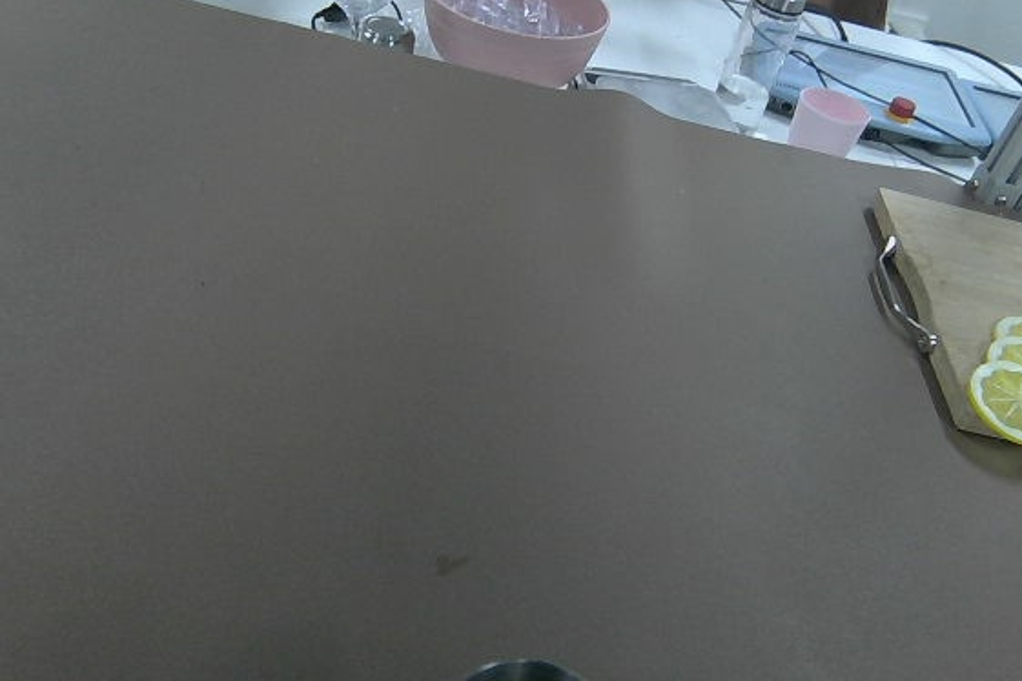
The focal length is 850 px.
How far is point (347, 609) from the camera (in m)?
0.326
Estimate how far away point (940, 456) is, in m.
0.469
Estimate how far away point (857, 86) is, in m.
1.071
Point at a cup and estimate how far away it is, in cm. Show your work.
Pixel: (827, 124)
Edges: (795, 112), (863, 129)
Span in pixels = √((863 − 795)² + (129 − 112)²) = 70 px
Actual span ≈ 6.9 cm
Distance from the camera = focal length × actual span ÷ span in pixels = 850 × 6.9 ÷ 70 = 83.8 cm
